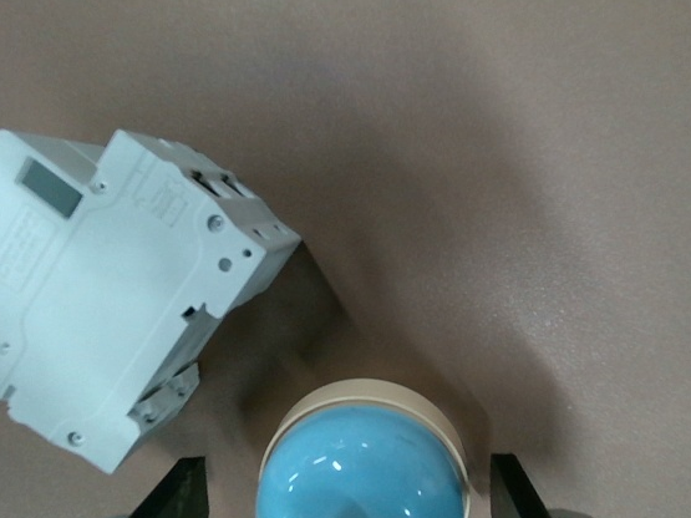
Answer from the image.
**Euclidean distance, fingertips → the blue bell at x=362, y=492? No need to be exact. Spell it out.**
Five centimetres

